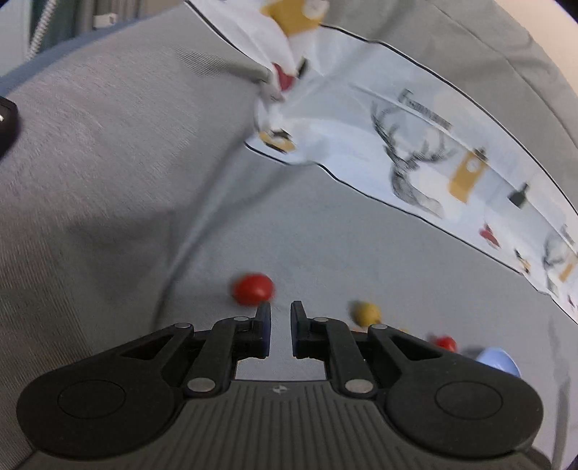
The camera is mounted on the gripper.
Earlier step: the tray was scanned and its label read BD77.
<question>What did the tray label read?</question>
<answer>BD77</answer>
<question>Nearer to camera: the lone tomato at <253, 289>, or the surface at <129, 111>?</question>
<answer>the surface at <129, 111></answer>
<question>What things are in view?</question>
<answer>A black gripper, red and yellow roundish items, a partly hidden blue item, a patterned white cloth and grey fabric.</answer>
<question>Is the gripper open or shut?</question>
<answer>Open</answer>
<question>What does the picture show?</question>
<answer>A black gripper is over a grey surface with small red and yellow roundish items and a white cloth printed with a deer and bells.</answer>
